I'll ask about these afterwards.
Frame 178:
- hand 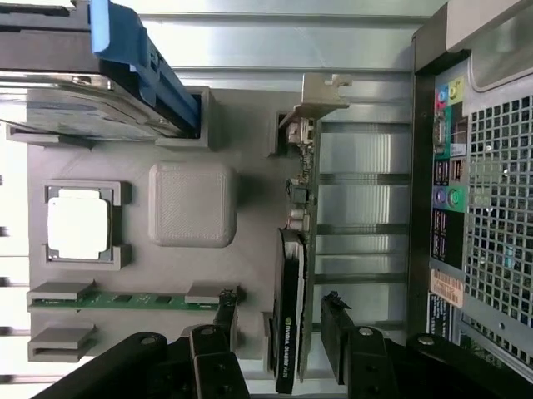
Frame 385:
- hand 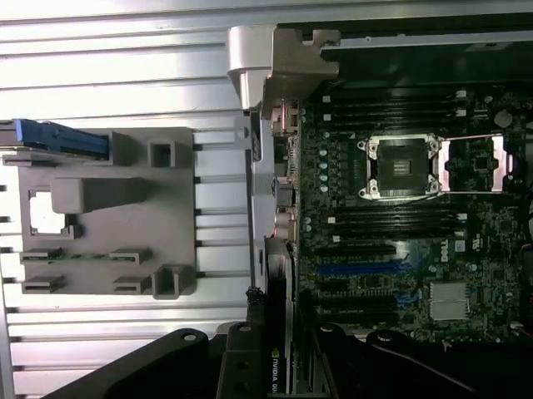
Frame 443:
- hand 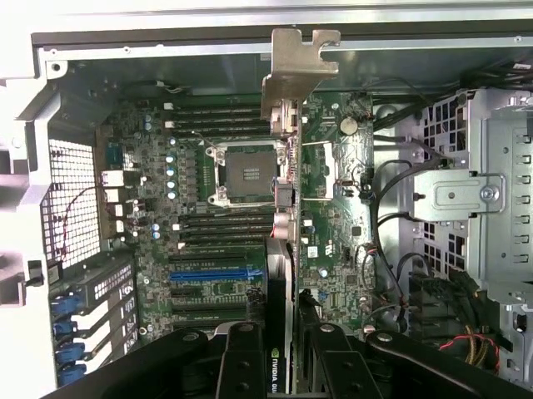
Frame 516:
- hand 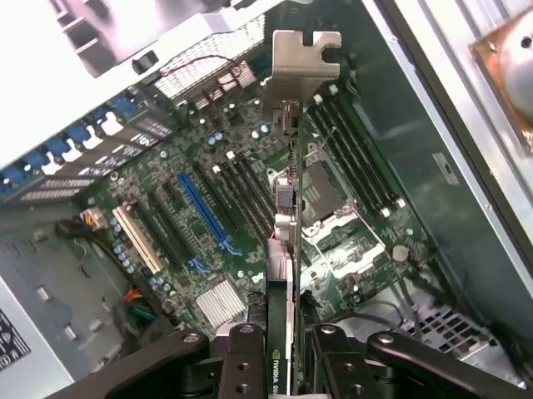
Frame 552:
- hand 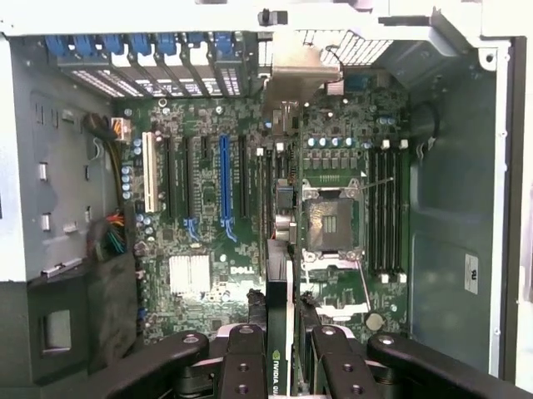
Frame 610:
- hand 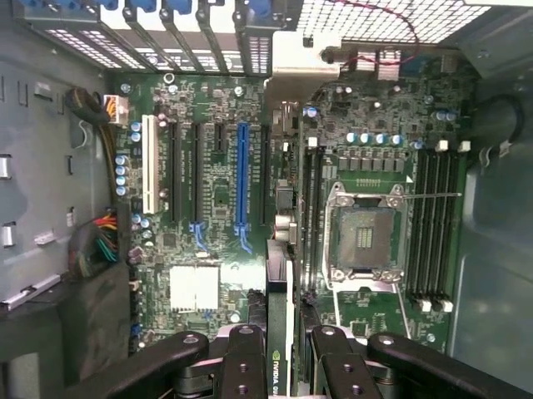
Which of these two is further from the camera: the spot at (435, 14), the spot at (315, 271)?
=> The spot at (315, 271)
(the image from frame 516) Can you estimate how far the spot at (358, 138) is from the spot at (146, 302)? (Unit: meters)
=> 0.302 metres
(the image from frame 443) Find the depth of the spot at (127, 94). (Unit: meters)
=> 0.347 metres
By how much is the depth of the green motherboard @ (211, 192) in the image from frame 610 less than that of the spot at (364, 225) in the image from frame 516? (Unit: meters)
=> 0.081 metres
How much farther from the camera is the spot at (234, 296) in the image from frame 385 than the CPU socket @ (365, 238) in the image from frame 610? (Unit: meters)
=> 0.108 metres
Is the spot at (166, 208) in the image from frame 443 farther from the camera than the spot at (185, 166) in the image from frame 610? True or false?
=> True
